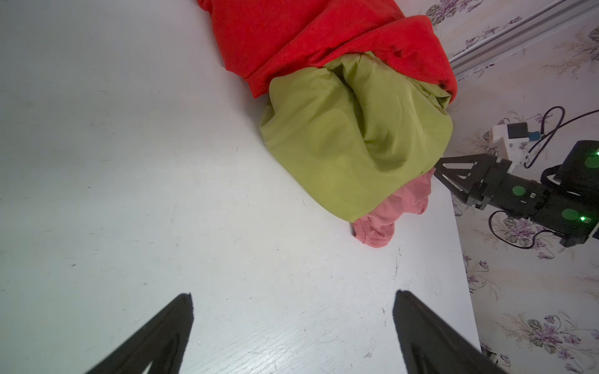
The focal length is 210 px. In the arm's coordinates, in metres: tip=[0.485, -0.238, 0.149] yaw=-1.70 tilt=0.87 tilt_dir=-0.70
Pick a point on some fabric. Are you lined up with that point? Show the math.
Fabric: at (356, 125)
Going straight down, the gripper lands at: (217, 268)
Offset right in the image ≈ 0.102 m
Offset up in the image ≈ 0.130 m
Image right, in the arm's axes = (cos(yaw), sin(yaw)) = (cos(-1.70), sin(-1.70)) = (-0.129, -0.992)
Image up, in the arm's axes = (-sin(yaw), cos(yaw)) = (0.992, -0.129)
Move = offset right * image right + offset up * image up = 0.102 * (-0.129, -0.992) + 0.130 * (0.992, -0.129) = (0.116, -0.118) m
Target = tip + move = (0.485, -0.238) + (0.116, -0.118) = (0.601, -0.356) m
Distance to move = sqrt(0.116^2 + (-0.118)^2) = 0.165 m
Lined up (within 0.02 m)? 0.165 >= 0.02, so no
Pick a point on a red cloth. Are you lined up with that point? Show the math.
Red cloth: at (275, 38)
Going straight down, the gripper lands at: (217, 268)
Offset right in the image ≈ 0.021 m
Offset up in the image ≈ 0.203 m
Image right, in the arm's axes = (cos(yaw), sin(yaw)) = (cos(-1.70), sin(-1.70)) = (-0.129, -0.992)
Image up, in the arm's axes = (-sin(yaw), cos(yaw)) = (0.992, -0.129)
Move = offset right * image right + offset up * image up = 0.021 * (-0.129, -0.992) + 0.203 * (0.992, -0.129) = (0.199, -0.047) m
Target = tip + move = (0.485, -0.238) + (0.199, -0.047) = (0.684, -0.285) m
Distance to move = sqrt(0.199^2 + (-0.047)^2) = 0.204 m
Lined up (within 0.02 m)? 0.204 >= 0.02, so no
